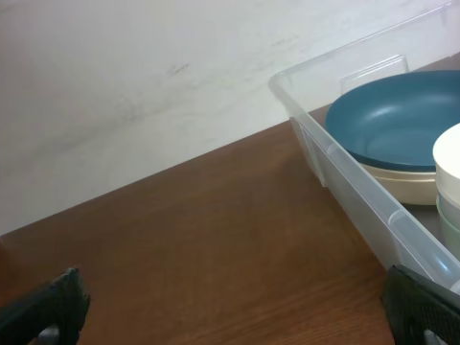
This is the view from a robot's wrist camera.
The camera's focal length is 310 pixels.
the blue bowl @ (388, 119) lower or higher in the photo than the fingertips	higher
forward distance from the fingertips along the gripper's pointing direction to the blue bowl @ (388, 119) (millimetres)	321
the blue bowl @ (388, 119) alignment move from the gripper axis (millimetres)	right 195, down 42
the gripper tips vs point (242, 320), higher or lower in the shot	higher
